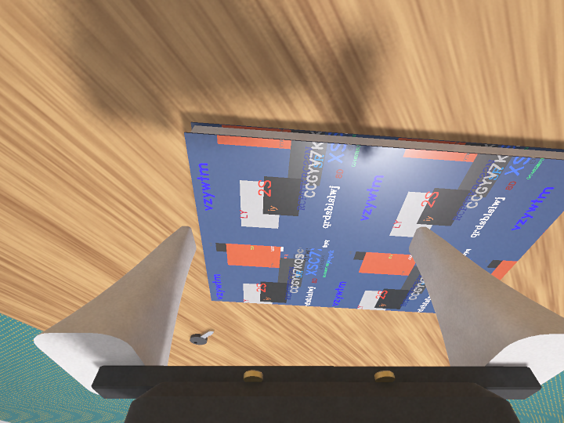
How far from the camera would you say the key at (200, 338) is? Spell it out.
thirteen inches
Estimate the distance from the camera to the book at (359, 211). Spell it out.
seven inches
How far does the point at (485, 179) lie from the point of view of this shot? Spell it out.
seven inches
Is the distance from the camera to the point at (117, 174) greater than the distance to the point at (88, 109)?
yes
